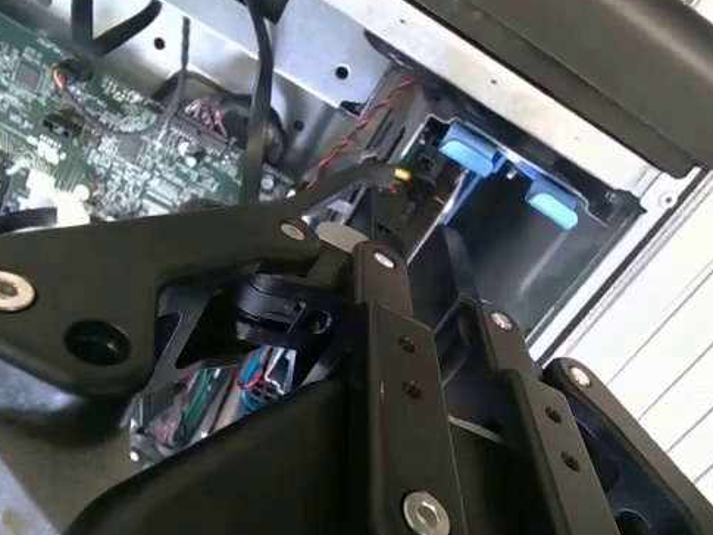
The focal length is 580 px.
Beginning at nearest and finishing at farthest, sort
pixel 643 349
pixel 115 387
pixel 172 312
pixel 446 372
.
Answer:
pixel 115 387, pixel 172 312, pixel 446 372, pixel 643 349

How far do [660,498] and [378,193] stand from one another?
95mm

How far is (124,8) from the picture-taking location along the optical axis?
11.72 inches

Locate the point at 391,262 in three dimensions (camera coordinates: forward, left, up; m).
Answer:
(0.122, -0.007, 0.001)

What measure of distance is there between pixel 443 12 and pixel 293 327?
8.8 cm

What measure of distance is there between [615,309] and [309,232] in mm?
312

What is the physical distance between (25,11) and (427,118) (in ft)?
0.79

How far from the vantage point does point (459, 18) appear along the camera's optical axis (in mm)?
142

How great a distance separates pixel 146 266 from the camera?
0.08m

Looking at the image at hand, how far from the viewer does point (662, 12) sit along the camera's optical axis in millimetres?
142

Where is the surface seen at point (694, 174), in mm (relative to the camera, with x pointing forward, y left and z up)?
(156, -94, 26)

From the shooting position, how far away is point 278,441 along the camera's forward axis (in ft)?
0.24

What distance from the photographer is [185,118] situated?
303 mm

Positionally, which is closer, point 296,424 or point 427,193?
point 296,424

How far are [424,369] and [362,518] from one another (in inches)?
1.13

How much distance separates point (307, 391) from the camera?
0.09 metres

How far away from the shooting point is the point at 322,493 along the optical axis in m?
0.07

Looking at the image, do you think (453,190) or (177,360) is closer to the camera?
(177,360)

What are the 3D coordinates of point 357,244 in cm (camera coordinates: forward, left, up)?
(12.3, 0.0, 0.5)

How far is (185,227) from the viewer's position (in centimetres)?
9.7

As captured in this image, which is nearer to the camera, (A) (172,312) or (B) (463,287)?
(A) (172,312)

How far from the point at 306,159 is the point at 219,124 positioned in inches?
1.96

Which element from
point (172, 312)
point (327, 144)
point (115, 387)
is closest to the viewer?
point (115, 387)
